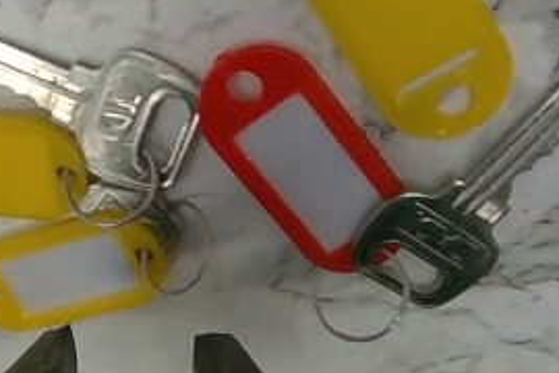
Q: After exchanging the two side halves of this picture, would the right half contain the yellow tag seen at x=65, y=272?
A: Yes
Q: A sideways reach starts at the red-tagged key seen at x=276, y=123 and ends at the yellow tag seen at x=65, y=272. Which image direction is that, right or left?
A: Left
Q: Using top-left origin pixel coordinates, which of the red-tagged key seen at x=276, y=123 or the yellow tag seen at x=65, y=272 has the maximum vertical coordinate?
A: The yellow tag
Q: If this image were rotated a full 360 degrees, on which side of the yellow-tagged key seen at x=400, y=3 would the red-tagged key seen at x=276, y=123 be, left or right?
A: Left
